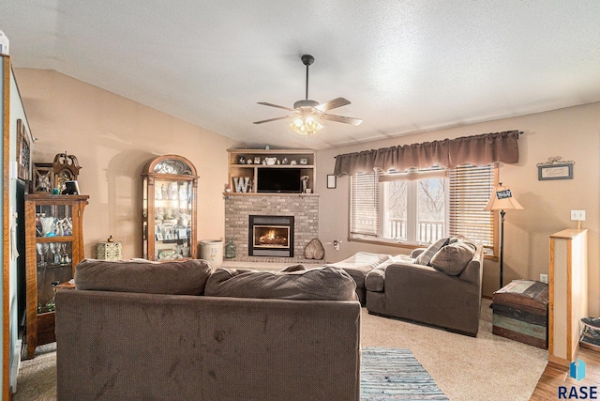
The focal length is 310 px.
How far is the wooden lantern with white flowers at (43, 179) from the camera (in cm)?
396.8
